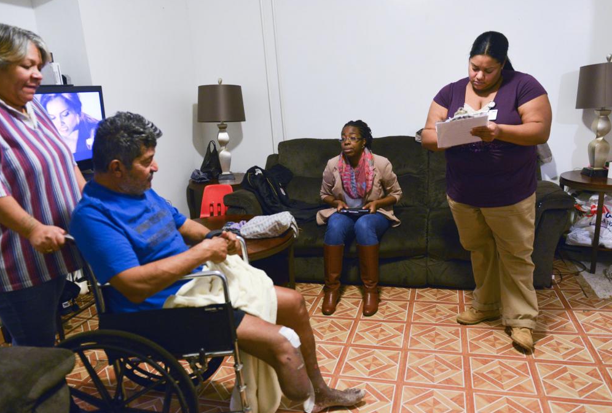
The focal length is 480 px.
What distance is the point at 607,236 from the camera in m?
3.07

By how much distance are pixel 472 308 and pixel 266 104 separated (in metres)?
2.33

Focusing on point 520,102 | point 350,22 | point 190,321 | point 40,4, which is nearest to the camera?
point 190,321

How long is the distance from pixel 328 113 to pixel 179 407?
2.52 metres

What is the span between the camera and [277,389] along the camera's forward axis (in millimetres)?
1723

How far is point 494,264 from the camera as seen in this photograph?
241 cm

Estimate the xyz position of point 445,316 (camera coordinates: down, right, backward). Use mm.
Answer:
(606, 767, -2632)

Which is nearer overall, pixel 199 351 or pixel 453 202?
pixel 199 351

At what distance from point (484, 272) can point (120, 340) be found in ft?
5.94

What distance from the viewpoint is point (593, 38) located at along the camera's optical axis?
3.23m

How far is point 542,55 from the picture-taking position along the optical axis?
3.35m

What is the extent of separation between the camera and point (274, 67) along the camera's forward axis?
3900 millimetres

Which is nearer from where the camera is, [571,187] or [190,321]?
[190,321]

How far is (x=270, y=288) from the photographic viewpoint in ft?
5.61

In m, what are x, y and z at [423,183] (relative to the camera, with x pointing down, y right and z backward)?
(-0.16, 0.82, -3.34)

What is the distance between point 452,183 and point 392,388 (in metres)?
0.99

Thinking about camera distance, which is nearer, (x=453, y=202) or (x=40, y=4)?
(x=453, y=202)

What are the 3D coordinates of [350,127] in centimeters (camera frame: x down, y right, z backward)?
(-47, 27, -289)

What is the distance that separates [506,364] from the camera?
2142 millimetres

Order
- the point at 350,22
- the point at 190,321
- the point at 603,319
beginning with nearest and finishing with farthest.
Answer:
1. the point at 190,321
2. the point at 603,319
3. the point at 350,22

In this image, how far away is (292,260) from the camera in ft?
9.00

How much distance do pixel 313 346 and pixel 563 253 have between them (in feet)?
7.86

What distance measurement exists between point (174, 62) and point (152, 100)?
1.50ft
